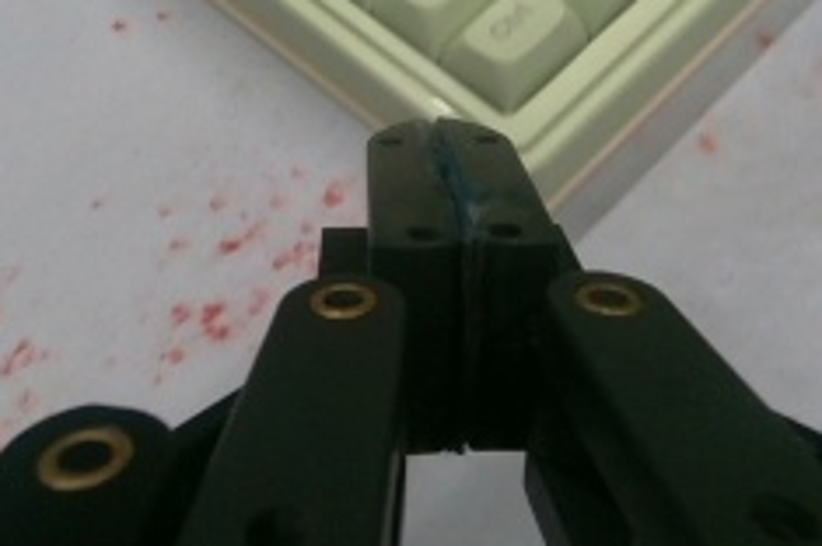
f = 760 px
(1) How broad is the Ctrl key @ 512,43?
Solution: About 2.1 cm.
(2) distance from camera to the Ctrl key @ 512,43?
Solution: About 13.5 cm.
